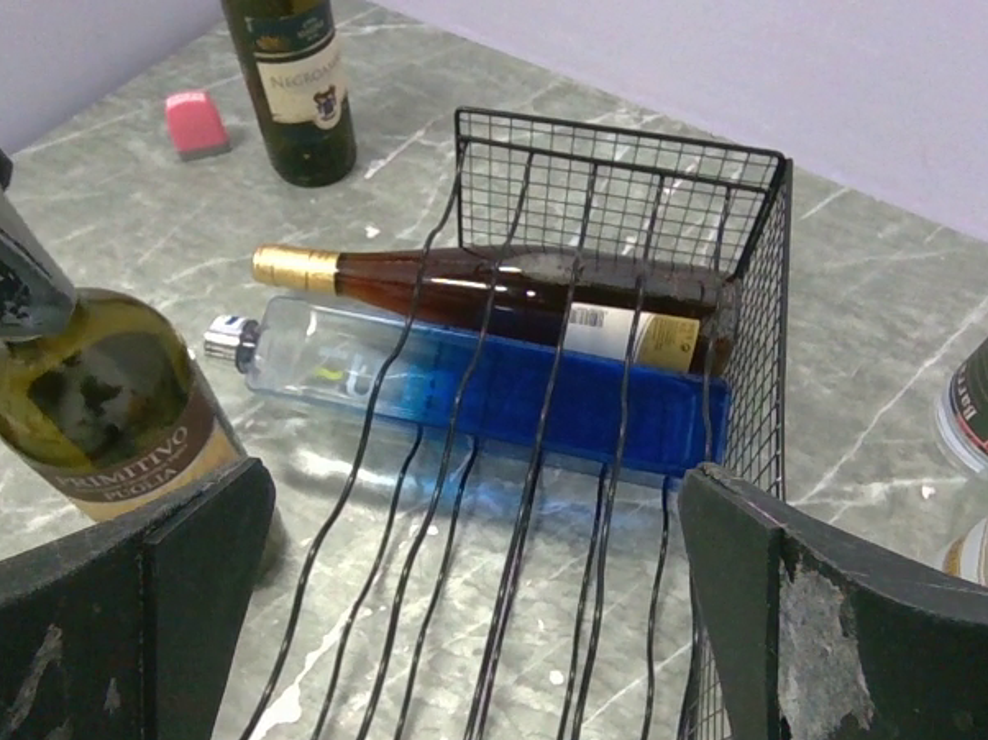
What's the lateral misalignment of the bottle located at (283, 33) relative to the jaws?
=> left: 5.7 inches
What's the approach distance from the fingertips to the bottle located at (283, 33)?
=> roughly 16.4 inches
